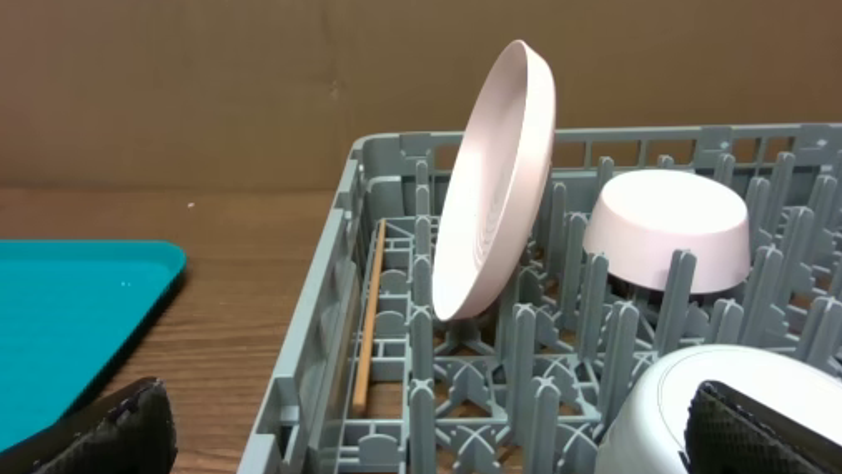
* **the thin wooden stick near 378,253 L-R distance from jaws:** Left 4.4 centimetres.
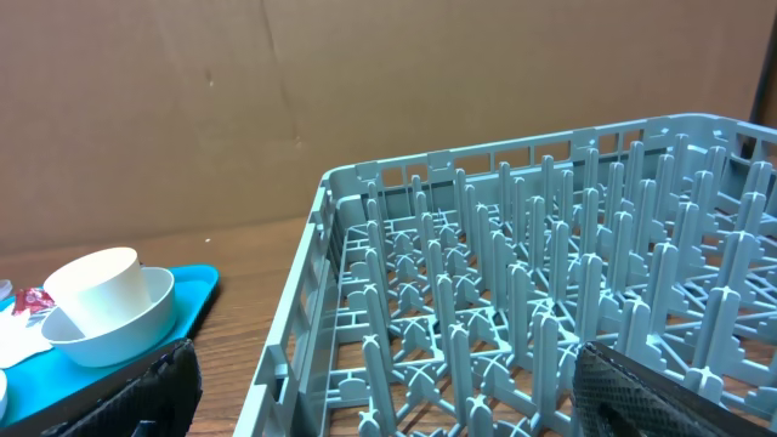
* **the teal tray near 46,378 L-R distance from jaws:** Left 32.9 centimetres.
